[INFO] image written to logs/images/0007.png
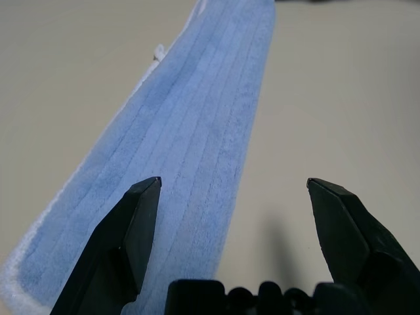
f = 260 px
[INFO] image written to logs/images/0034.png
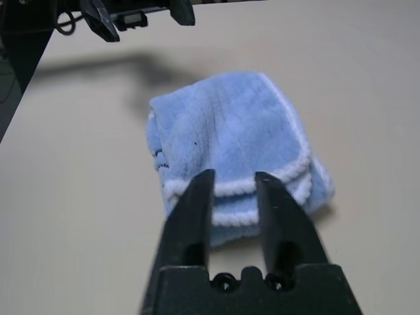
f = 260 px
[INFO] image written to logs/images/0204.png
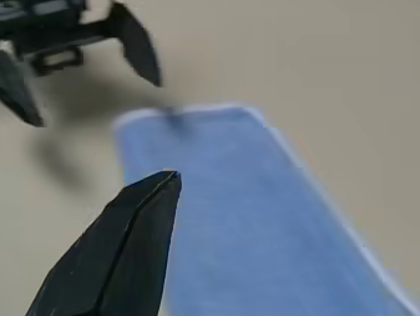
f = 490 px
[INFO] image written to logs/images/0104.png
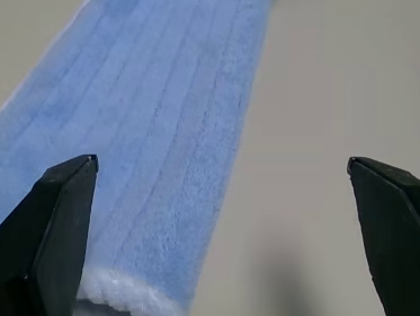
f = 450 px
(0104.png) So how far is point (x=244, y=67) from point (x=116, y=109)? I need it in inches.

About 2.8 inches.

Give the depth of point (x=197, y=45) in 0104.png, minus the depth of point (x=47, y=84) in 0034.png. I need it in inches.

-3.8 inches.

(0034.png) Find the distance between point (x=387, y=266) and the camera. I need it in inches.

About 6.4 inches.

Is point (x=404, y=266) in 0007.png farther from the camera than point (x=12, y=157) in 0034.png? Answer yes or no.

No.

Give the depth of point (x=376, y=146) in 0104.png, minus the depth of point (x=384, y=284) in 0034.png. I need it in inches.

2.2 inches.

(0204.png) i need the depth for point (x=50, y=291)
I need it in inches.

About 3.2 inches.

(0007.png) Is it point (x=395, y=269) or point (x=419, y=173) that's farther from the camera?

Point (x=419, y=173).

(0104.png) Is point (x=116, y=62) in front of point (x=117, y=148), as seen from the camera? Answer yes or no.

No.

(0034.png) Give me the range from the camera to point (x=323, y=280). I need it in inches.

About 2.5 inches.

